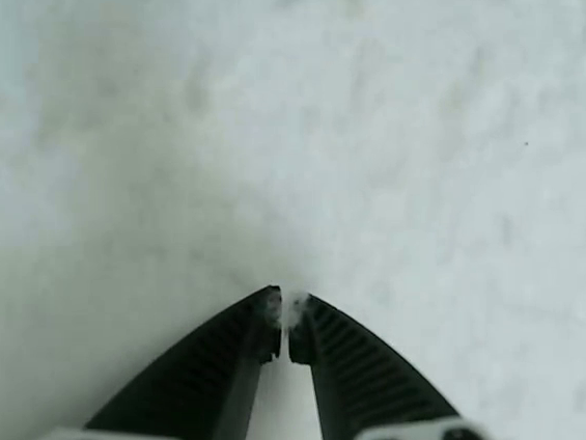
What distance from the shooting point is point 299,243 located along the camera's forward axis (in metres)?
0.135

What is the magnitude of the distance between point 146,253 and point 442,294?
85 mm

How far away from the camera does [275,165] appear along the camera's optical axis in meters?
0.137

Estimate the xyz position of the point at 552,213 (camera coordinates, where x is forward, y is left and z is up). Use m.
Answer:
(0.131, -0.074, 0.002)

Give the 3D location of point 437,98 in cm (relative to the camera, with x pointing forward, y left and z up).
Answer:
(13.6, -4.2, 3.6)

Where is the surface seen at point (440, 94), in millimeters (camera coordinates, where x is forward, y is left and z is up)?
(136, -43, 37)

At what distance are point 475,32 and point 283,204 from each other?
0.249 ft

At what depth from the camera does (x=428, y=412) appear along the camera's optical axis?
8.3cm

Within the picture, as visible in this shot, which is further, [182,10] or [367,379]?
[182,10]

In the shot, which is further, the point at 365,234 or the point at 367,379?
the point at 365,234

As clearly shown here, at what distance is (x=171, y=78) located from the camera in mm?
142

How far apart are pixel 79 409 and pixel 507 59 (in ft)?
0.520

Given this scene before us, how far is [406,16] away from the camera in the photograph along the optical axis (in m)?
0.139

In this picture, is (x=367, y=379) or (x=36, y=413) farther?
(x=36, y=413)

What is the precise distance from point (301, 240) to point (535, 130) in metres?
0.075

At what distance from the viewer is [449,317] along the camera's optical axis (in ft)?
0.425

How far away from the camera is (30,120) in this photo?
0.143 m

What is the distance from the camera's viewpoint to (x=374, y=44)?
13.9 centimetres

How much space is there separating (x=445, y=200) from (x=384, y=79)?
1.57 inches

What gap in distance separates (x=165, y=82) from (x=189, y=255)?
0.170ft

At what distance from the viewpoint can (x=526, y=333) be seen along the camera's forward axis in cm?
12.8
